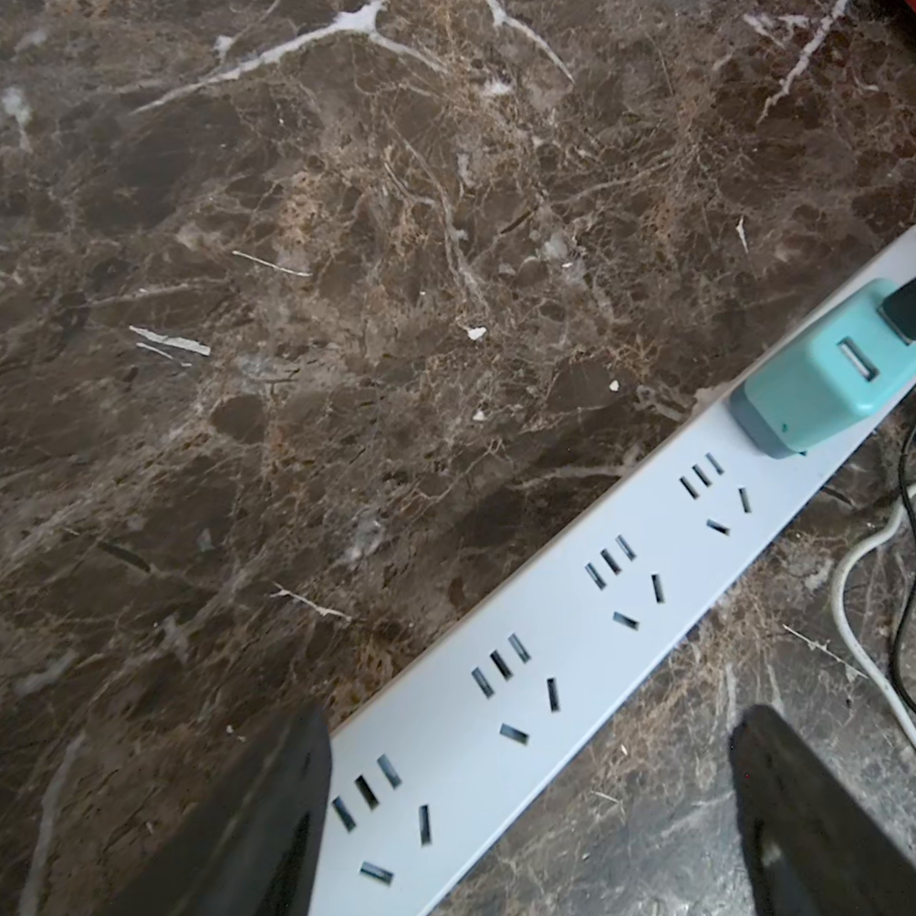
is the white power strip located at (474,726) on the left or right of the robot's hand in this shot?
left
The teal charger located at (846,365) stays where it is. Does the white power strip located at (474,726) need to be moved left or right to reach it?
right
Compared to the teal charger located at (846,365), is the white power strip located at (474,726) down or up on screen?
down
